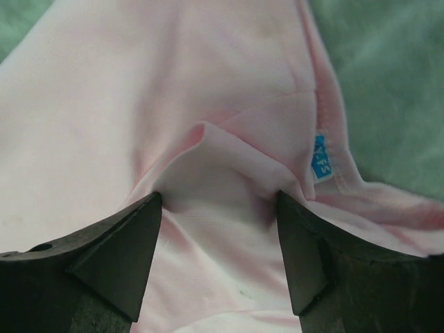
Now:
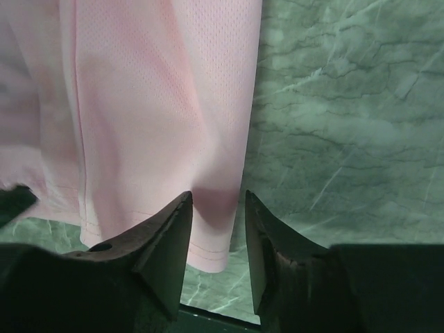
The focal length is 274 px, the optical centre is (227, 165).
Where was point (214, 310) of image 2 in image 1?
out of view
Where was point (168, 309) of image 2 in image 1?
on the gripper
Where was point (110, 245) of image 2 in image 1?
on the gripper
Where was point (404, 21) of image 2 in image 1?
out of view
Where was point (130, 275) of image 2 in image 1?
on the gripper
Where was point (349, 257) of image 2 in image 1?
on the gripper
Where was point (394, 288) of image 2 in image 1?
on the gripper
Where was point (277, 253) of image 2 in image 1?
on the gripper
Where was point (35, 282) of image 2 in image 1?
on the gripper
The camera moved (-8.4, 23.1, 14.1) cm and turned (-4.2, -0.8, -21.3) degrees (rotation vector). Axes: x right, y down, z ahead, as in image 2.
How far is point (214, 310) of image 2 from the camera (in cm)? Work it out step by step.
Same point in image 1: out of view, so can't triangulate
Depth by eye ≈ 21.8 cm
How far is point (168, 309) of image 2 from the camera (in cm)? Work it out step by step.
Same point in image 1: it moves with the camera, so can't triangulate
Depth by eye ≈ 9.3 cm
